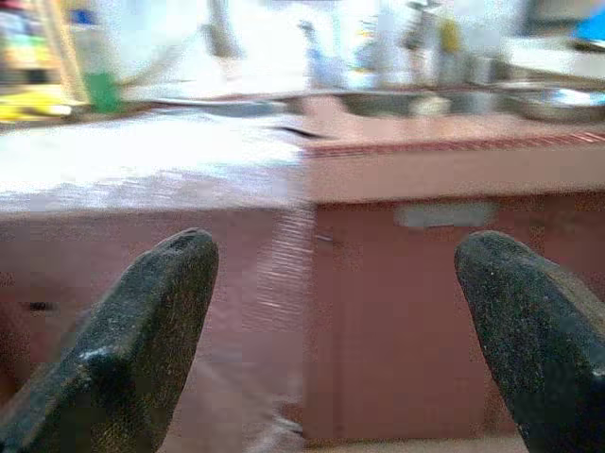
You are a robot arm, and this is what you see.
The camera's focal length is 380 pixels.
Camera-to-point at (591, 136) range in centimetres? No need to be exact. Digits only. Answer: 49
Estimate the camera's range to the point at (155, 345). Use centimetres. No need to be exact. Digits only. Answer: 6
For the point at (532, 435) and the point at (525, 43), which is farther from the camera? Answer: point at (525, 43)
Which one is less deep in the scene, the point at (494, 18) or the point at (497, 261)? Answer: point at (497, 261)
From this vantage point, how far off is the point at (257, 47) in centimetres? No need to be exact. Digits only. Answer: 95
